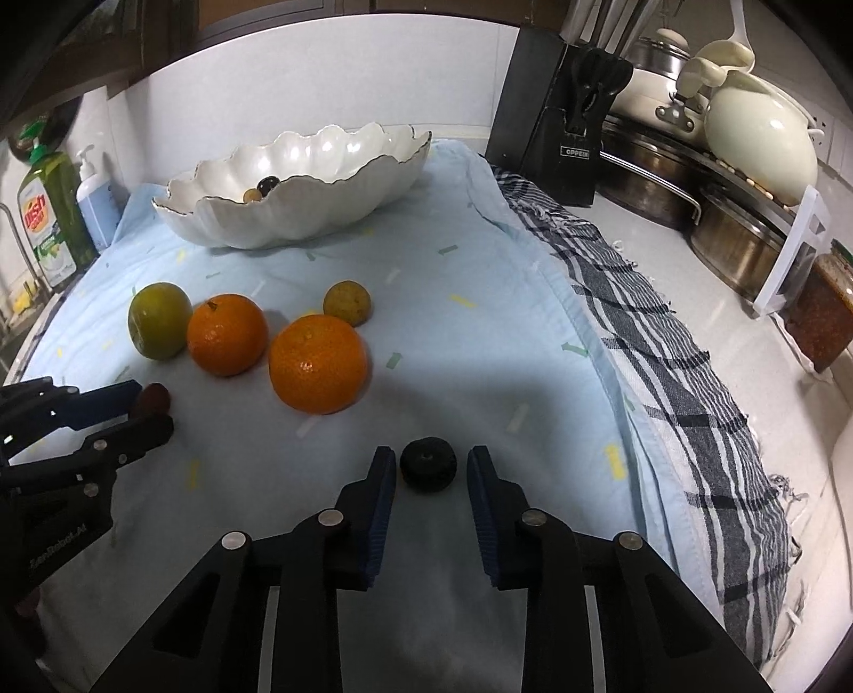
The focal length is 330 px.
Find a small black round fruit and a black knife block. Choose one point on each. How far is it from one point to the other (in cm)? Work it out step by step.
Small black round fruit: pixel (429, 461), depth ≈ 11.6 cm
Black knife block: pixel (557, 117), depth ≈ 25.2 cm
Offset across the image ≈ 32.5 cm
Depth offset = 25.2 - 11.6 = 13.6 cm
Distance = sqrt(offset across the image^2 + depth offset^2) = sqrt(32.5^2 + 13.6^2) = 35.2 cm
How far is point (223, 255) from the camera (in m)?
0.233
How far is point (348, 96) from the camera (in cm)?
32.0
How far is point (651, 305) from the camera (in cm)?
20.6
